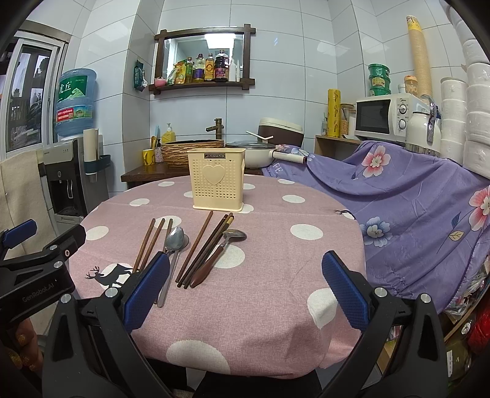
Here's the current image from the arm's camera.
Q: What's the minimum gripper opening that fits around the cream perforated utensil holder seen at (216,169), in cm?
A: ~13.4 centimetres
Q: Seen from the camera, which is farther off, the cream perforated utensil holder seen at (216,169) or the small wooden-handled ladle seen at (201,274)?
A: the cream perforated utensil holder
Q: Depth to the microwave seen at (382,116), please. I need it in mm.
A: ~717 millimetres
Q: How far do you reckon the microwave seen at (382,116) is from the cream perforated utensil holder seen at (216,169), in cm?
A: ~89.6 centimetres
